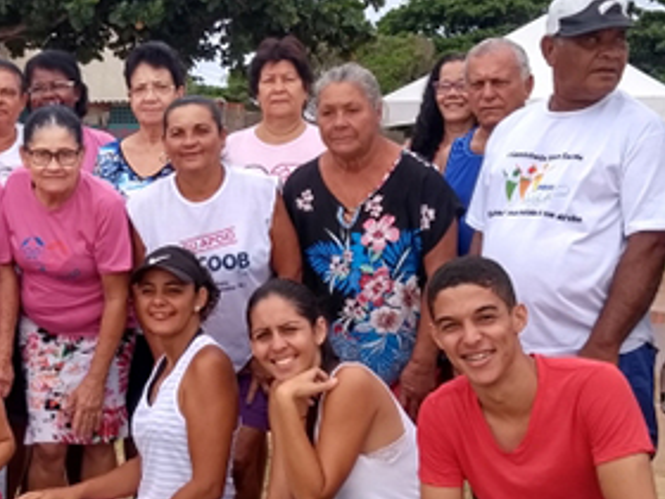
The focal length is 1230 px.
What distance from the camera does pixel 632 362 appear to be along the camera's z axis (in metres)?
3.91

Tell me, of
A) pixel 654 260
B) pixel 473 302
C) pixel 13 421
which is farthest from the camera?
pixel 13 421

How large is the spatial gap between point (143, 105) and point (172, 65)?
8.3 inches

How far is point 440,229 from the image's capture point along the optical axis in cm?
401

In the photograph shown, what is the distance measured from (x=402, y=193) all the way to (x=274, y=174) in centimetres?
84

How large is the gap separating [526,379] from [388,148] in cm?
109

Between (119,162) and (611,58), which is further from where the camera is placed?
(119,162)

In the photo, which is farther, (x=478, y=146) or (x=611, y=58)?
(x=478, y=146)

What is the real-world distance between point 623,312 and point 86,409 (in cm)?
173

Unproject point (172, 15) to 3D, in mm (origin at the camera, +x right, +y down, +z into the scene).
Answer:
(-1918, -2804, 14752)

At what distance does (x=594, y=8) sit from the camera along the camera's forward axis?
3.80 m

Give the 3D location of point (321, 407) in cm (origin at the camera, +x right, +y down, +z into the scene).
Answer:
(-3, 45, 356)

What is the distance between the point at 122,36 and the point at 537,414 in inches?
510

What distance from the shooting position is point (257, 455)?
435cm

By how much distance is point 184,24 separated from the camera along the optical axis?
15135 mm

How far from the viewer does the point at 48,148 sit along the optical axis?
4003 millimetres

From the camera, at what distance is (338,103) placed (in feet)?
12.8

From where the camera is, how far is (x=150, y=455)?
376 cm

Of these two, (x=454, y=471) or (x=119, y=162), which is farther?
(x=119, y=162)

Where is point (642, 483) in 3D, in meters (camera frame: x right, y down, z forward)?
(0.73, 0.57, 3.13)

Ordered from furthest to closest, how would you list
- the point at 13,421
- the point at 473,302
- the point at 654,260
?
the point at 13,421 > the point at 654,260 > the point at 473,302

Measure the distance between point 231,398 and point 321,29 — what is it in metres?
12.5

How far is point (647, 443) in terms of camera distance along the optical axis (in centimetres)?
316
